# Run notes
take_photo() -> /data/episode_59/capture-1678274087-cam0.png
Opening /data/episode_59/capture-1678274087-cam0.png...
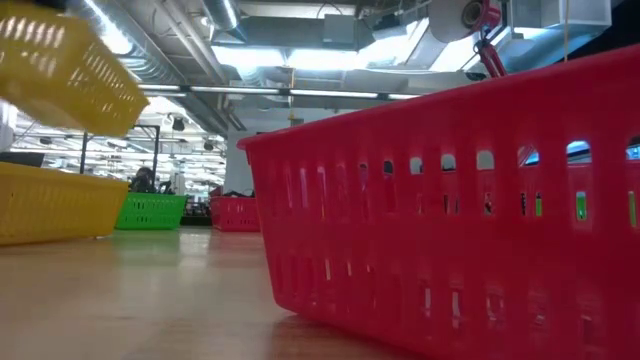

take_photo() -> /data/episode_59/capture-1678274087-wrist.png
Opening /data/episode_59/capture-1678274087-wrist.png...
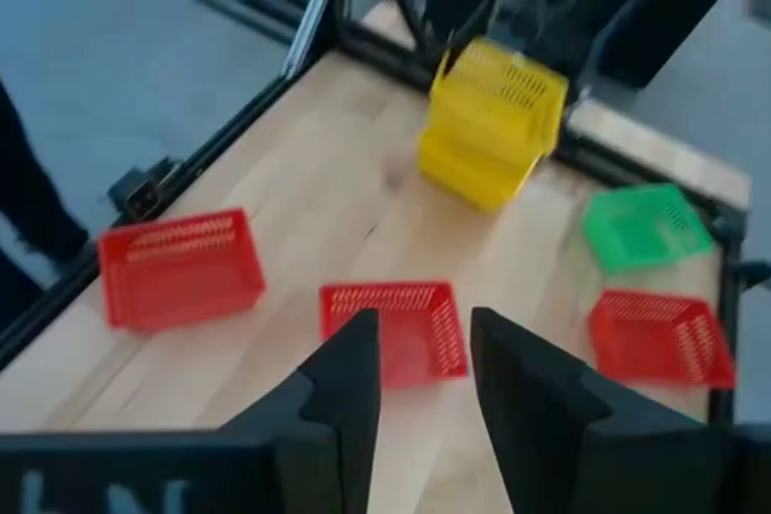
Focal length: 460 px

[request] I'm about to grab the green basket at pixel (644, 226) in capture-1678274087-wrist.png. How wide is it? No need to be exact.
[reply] It's about 164 mm across.
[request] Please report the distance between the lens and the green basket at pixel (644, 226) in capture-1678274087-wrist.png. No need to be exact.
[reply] About 703 mm from the camera.
